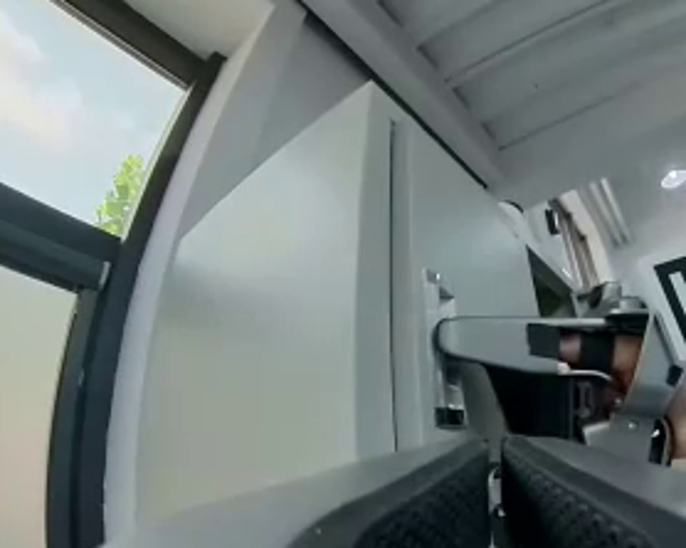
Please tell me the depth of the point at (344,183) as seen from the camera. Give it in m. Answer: About 0.28 m.
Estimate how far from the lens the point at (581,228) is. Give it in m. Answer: The camera is 5.12 m from the point at (581,228).
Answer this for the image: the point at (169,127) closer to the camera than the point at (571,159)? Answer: Yes.
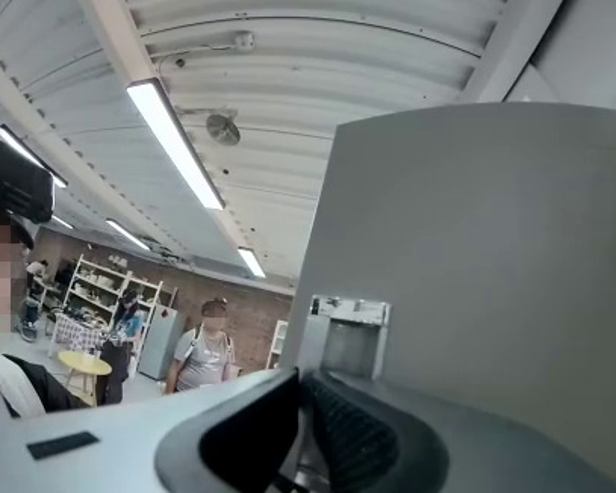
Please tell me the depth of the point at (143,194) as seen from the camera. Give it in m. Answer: About 2.78 m.
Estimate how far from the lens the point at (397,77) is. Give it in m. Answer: The camera is 1.01 m from the point at (397,77).
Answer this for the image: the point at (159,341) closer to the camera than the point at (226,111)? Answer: No.
